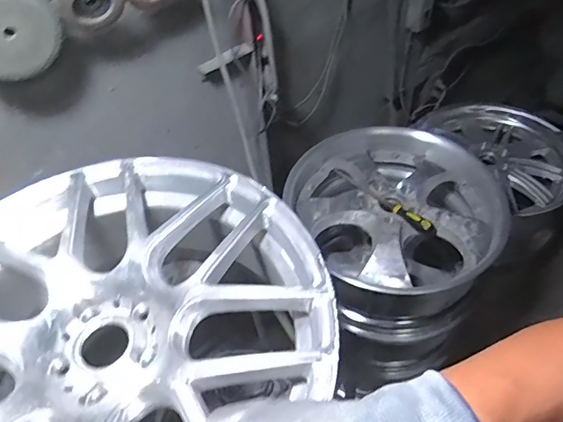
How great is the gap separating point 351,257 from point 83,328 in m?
0.732

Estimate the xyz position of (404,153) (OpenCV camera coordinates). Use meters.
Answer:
(0.308, -0.146, 1.123)

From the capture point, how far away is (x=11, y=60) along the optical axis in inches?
23.05

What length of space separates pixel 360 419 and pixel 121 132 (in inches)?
27.18

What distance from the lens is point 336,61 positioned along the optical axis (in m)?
1.116

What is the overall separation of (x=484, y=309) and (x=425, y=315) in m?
0.708

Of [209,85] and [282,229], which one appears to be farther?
[209,85]

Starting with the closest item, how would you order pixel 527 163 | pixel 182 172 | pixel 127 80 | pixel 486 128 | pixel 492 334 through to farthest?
1. pixel 182 172
2. pixel 127 80
3. pixel 527 163
4. pixel 486 128
5. pixel 492 334

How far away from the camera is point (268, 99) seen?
93.5 cm

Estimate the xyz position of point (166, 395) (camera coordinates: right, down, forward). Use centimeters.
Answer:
(-11.3, 18.1, 45.6)

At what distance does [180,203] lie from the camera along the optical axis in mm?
657

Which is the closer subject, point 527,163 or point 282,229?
point 282,229

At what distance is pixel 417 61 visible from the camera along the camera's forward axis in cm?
129.2

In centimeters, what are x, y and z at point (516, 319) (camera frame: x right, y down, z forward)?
(79.4, 36.6, 154.4)

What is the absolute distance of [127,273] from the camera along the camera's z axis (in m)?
0.549

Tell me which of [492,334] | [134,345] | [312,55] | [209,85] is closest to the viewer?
[134,345]

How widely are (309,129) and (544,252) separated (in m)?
0.931

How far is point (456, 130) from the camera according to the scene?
1.346m

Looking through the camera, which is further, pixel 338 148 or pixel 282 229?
pixel 338 148

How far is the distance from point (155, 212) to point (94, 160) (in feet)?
0.755

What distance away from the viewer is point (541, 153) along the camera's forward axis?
1.257m

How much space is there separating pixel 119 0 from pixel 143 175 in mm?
243

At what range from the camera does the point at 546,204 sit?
3.827ft
